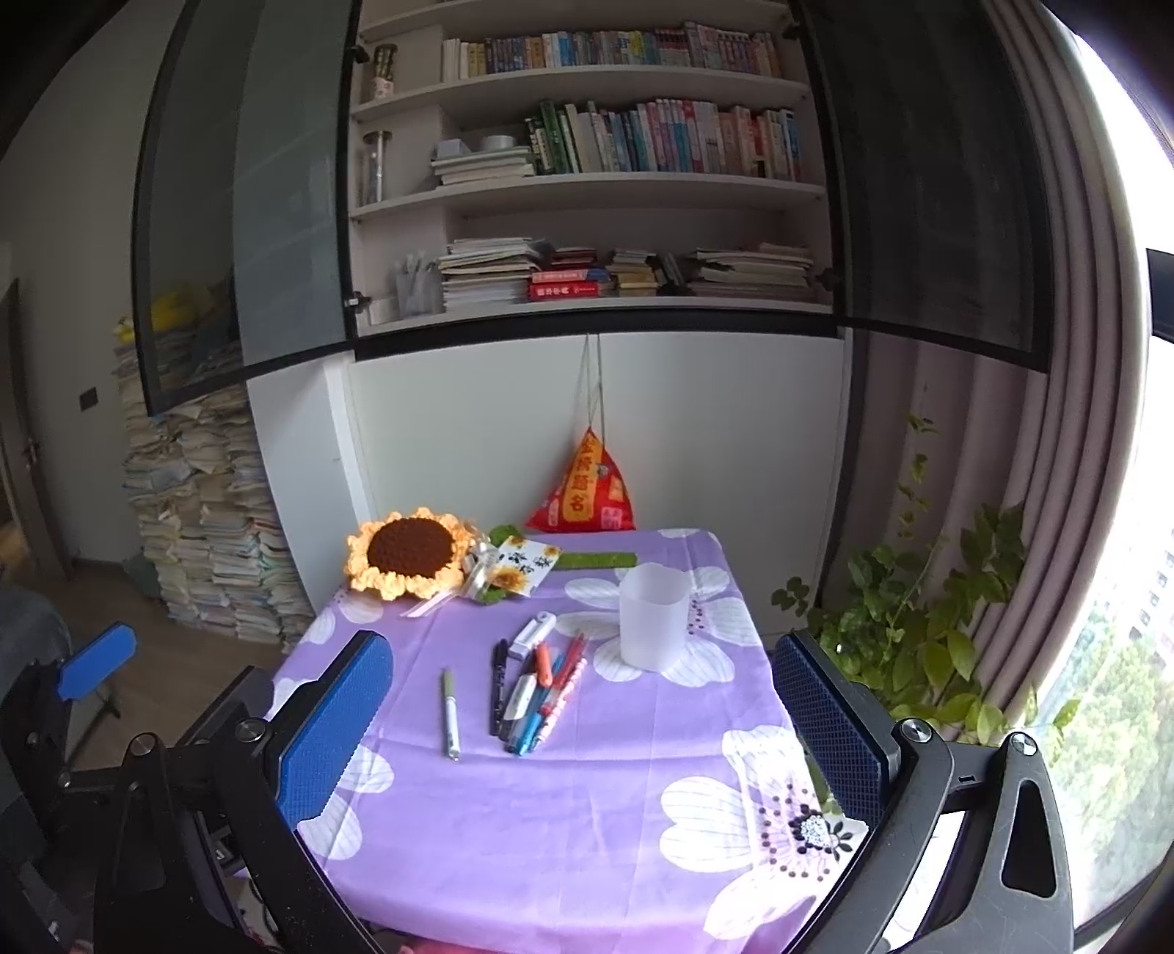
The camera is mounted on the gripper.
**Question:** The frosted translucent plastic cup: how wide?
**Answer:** approximately 7.1 centimetres

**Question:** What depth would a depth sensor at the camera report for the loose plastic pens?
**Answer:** approximately 42.8 centimetres

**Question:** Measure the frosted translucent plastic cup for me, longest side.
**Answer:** approximately 11.8 centimetres

